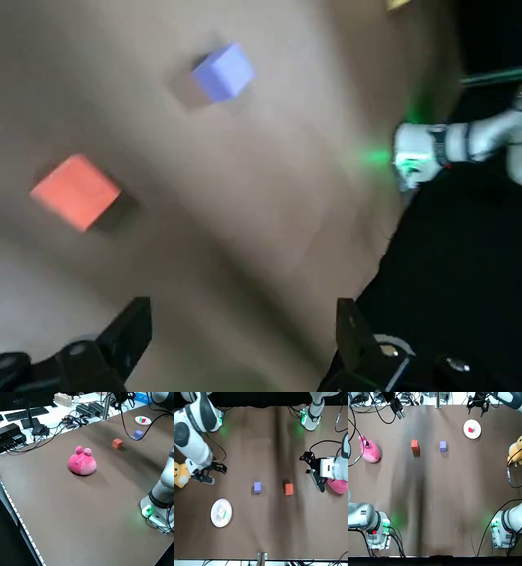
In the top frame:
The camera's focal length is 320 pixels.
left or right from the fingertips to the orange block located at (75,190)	left
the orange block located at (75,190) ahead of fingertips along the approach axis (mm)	202
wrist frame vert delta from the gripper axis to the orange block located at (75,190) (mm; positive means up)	36
